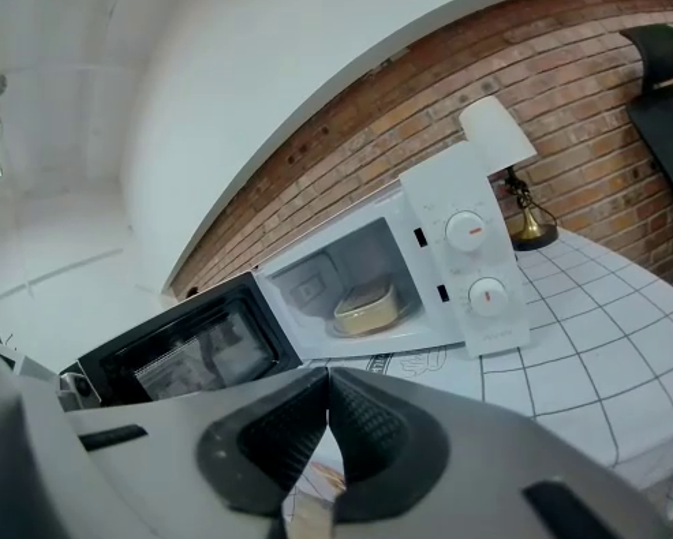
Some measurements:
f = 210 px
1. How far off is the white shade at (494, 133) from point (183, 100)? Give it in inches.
Just about 56.4 inches.
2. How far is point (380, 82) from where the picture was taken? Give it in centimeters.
About 53.5 centimeters from the camera.
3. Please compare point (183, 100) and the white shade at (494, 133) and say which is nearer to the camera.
The white shade at (494, 133), by the look of it.
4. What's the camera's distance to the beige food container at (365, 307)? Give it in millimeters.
I'd estimate 341 millimeters.
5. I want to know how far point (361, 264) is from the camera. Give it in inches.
I'd say 23.6 inches.
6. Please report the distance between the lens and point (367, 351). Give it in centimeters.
Estimated at 35.2 centimeters.
